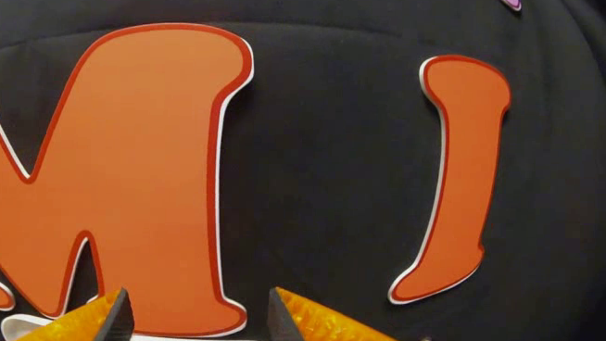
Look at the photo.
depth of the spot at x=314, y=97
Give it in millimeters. 218 mm.
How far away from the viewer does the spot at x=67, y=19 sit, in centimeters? 14.8 cm.
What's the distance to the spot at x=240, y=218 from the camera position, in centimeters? 21.4 cm.
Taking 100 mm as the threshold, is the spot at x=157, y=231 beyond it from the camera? Yes.
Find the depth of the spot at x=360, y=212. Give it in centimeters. 25.0 cm.
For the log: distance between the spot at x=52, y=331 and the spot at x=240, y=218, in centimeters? 15.7 cm.
